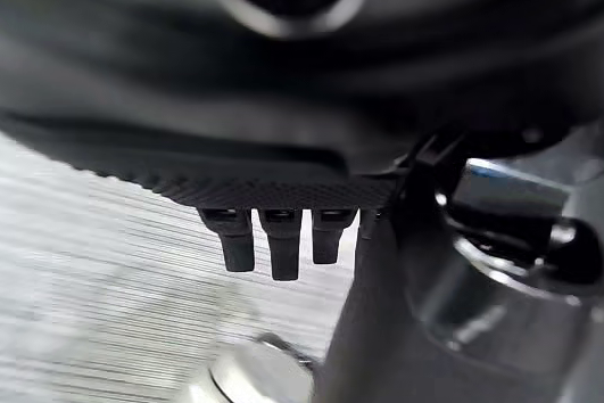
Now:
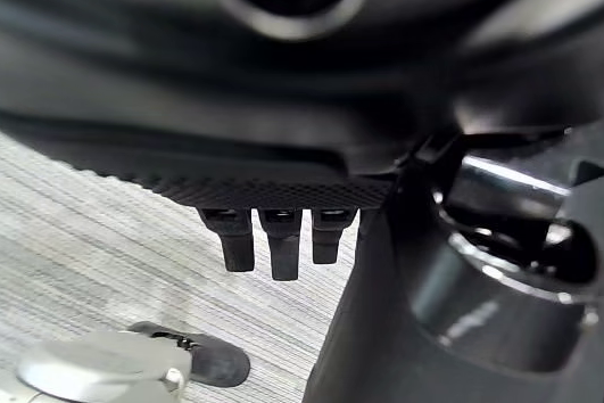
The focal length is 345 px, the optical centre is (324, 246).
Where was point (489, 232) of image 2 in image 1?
moved
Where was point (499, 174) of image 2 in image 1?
moved
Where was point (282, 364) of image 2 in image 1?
hidden
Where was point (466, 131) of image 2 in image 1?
on the gripper
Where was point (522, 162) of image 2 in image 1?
moved
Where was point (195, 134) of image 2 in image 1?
on the gripper
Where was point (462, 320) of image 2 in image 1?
moved
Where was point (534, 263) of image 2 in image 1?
on the gripper
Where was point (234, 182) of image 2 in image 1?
on the gripper
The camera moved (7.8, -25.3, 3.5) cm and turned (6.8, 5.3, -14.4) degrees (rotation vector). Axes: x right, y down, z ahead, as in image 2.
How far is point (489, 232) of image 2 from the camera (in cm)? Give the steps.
Match in image 1: it moved, so can't triangulate
Estimated depth ~ 6.8 cm
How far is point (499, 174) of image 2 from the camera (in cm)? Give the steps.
Match in image 1: it moved, so can't triangulate
Estimated depth ~ 6.2 cm
